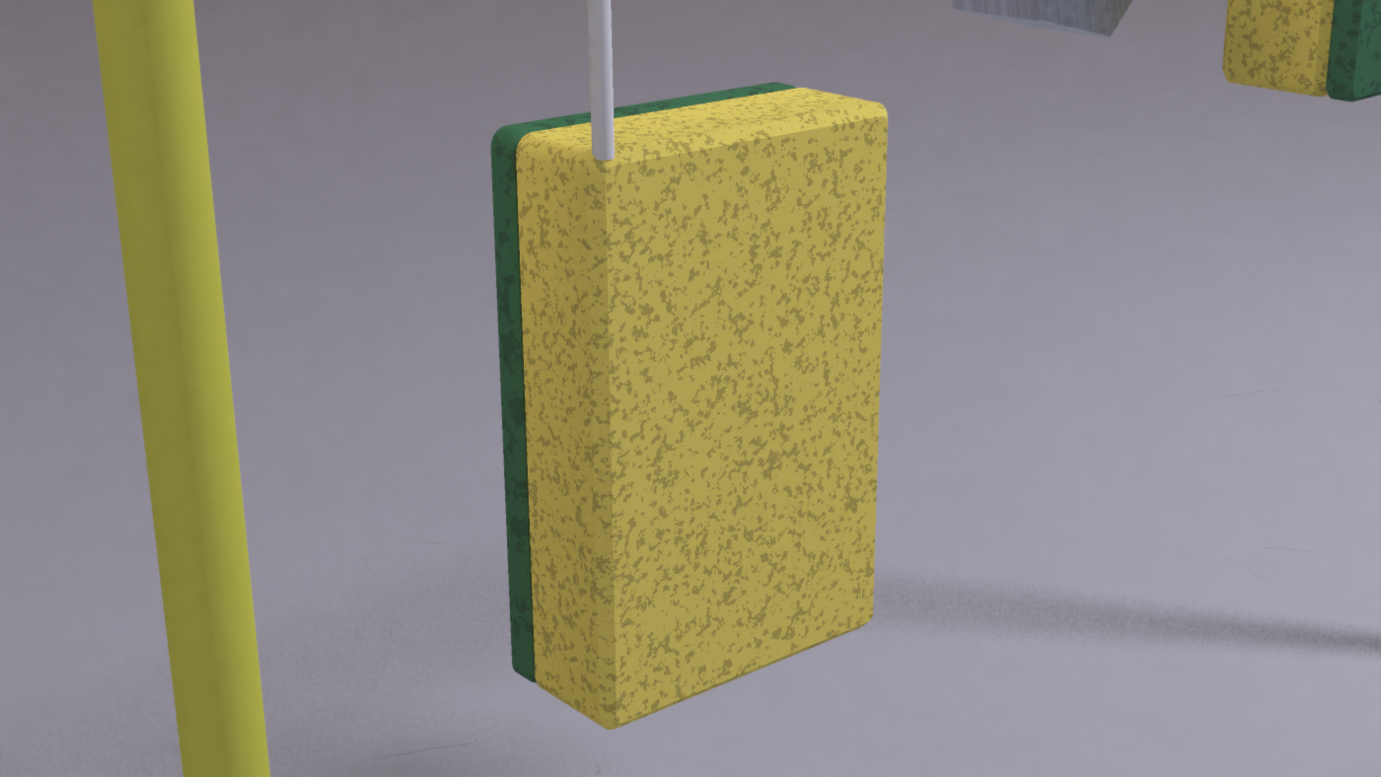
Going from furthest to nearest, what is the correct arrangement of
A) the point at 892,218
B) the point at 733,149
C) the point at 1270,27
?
the point at 892,218
the point at 1270,27
the point at 733,149

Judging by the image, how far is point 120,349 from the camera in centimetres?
99.2

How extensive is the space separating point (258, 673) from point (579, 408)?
6.6 cm

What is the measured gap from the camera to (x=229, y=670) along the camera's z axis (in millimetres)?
252

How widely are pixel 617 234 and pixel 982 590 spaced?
45.4 cm

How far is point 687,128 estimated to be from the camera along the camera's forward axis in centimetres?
29.5

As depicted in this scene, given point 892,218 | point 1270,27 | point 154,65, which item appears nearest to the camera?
point 154,65

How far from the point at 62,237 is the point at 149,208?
103.7 centimetres

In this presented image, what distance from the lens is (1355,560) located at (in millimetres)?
731

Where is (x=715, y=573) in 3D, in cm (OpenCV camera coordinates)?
(0.4, 3.1, 31.6)

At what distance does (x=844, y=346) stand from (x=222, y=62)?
1.59m

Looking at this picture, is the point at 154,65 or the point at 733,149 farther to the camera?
the point at 733,149

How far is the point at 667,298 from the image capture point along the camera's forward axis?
293 mm

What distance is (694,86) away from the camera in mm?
1671

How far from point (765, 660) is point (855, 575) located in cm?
2.4

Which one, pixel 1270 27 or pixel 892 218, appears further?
pixel 892 218

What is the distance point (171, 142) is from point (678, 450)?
10.5 cm

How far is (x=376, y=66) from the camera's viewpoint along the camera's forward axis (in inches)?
70.16

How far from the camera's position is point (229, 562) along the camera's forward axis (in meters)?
0.25

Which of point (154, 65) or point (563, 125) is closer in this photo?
point (154, 65)

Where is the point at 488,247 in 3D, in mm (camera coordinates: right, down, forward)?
(-126, -88, 1172)

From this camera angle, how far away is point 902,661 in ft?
2.16

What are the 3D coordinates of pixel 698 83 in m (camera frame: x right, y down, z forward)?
(0.007, -0.273, 1.684)
